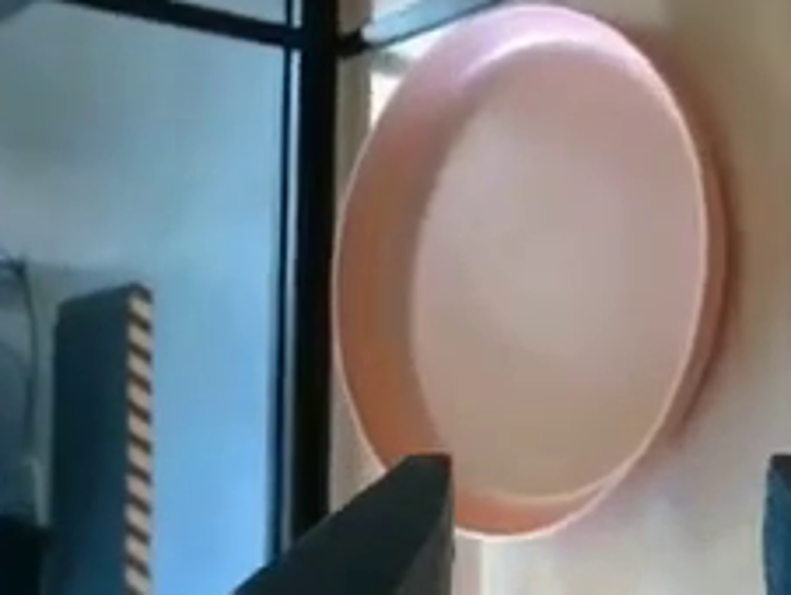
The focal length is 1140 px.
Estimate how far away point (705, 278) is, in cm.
33.6
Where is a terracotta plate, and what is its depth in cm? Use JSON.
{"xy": [530, 218], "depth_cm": 41.7}
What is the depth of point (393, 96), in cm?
44.5
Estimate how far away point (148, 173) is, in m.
2.54
